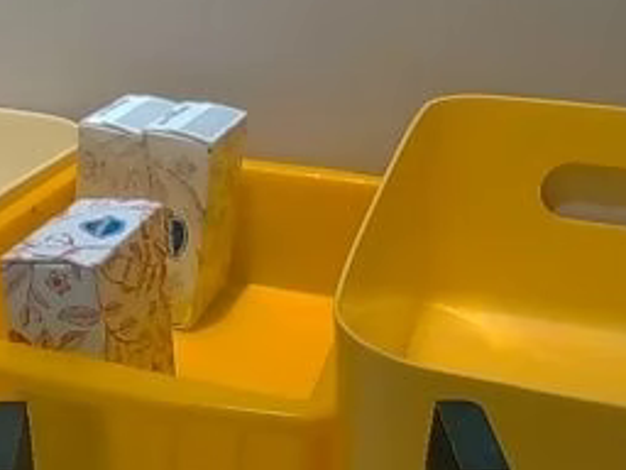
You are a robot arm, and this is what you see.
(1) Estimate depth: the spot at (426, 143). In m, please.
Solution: 0.473
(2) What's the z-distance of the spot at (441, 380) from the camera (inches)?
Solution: 9.0
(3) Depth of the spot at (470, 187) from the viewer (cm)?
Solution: 50.7
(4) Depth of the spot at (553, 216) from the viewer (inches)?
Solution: 19.9
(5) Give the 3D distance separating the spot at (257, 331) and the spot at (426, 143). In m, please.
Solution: 0.125
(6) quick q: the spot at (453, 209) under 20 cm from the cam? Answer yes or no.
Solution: no
